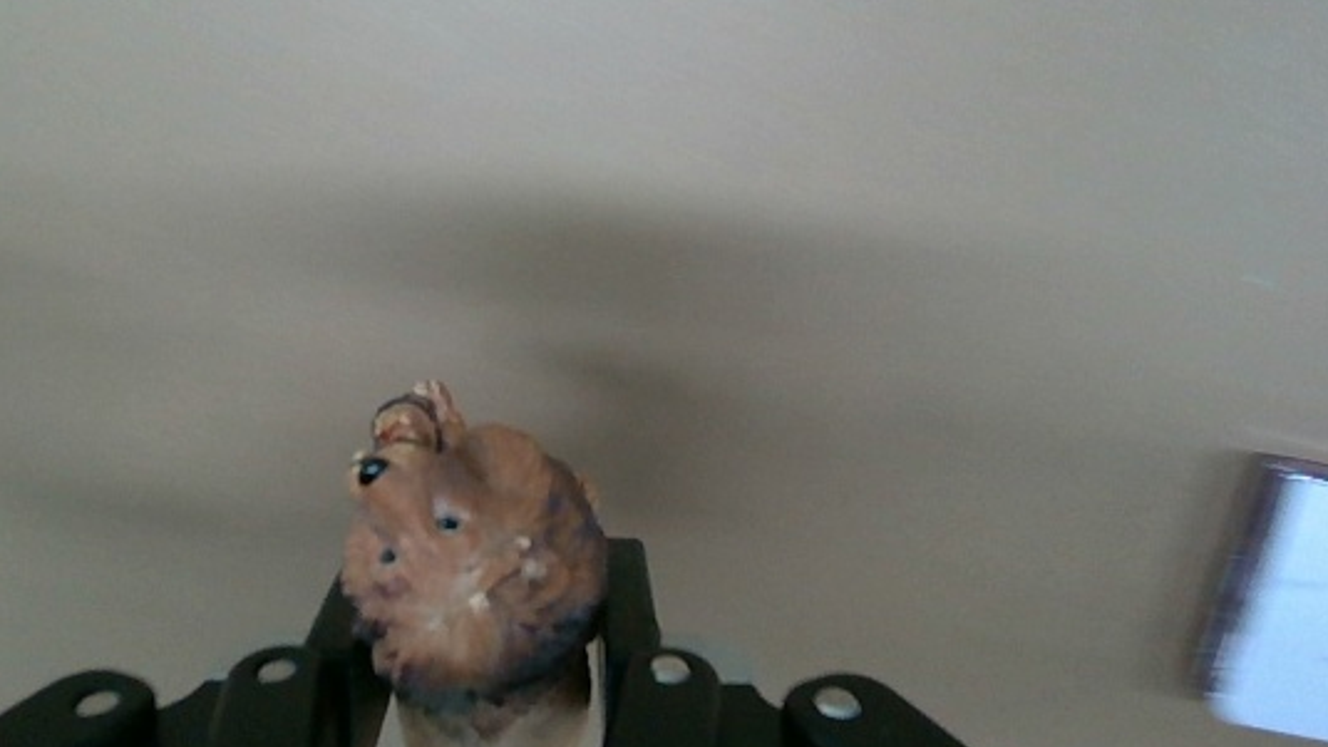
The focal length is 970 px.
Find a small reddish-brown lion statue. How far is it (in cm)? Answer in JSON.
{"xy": [475, 584], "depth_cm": 10.8}
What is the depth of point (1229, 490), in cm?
30.9
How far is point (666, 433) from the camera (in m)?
0.31
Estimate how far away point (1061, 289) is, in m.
0.30
